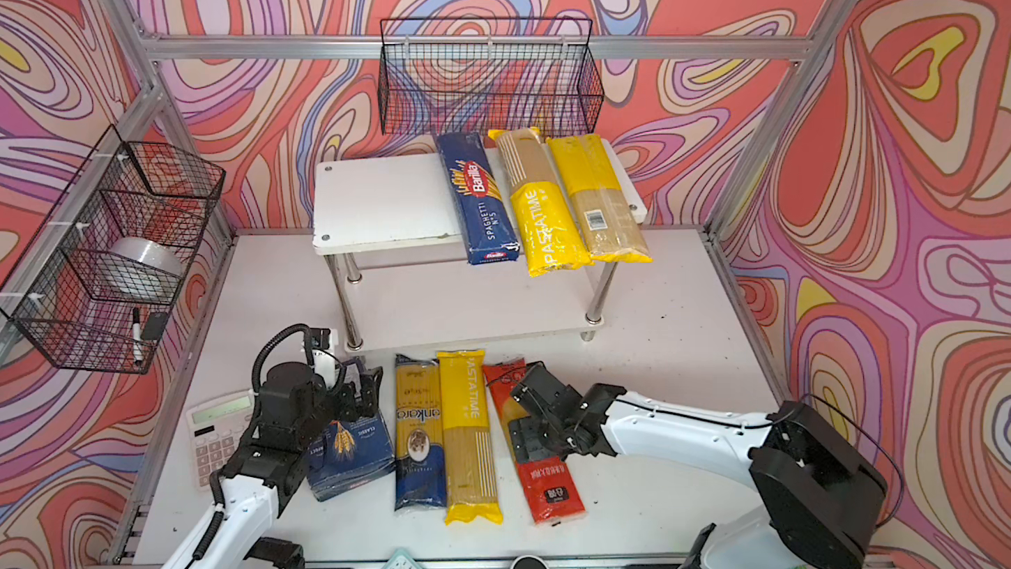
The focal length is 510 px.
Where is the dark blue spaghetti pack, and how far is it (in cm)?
(489, 227), 69.9 cm
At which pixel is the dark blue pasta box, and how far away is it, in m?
(344, 455), 0.818 m
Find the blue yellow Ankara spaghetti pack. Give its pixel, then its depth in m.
(420, 452), 0.868 m
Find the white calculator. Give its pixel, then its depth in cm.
(216, 426), 88.9 cm
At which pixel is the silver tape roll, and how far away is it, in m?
(169, 261), 0.748 m
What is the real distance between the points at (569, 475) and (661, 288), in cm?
49.4
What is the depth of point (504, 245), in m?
0.686
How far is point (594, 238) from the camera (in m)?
0.712
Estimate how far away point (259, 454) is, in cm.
61.3
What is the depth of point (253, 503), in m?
0.548
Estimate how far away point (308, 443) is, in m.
0.679
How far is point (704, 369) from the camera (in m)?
1.000
